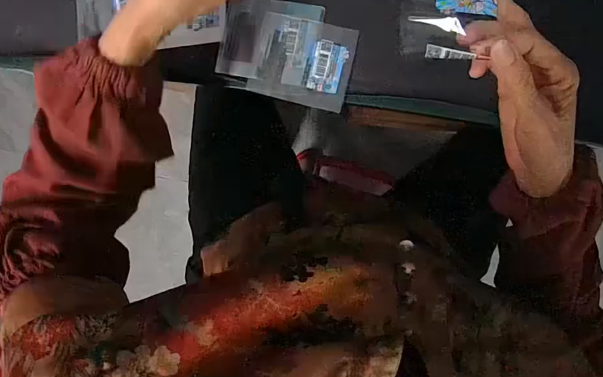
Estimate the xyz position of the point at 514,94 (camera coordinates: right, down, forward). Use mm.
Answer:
(131, -52, 211)

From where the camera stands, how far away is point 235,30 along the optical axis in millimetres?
322

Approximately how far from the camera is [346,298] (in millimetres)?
246

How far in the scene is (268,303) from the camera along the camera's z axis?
0.229 m

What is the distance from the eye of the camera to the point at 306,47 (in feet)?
1.043

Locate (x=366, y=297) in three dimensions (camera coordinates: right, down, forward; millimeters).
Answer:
(43, 71, 248)

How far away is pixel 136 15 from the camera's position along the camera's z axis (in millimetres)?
205

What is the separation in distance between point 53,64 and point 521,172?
33.0cm

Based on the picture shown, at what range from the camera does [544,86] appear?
20.7 cm

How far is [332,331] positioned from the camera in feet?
0.750

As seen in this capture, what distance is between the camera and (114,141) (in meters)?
0.237

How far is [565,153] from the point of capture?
0.718 feet

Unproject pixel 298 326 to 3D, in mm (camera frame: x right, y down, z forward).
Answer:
(0, 84, 231)
